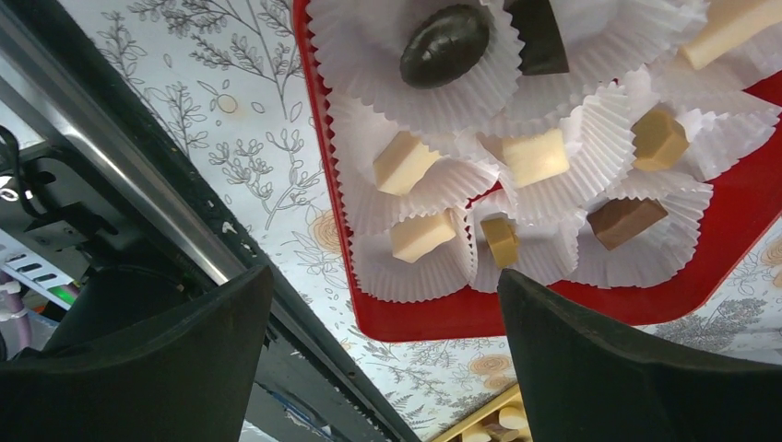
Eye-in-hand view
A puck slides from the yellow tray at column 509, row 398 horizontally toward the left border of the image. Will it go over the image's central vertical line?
Yes.
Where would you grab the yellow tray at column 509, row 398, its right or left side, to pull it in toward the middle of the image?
Left.
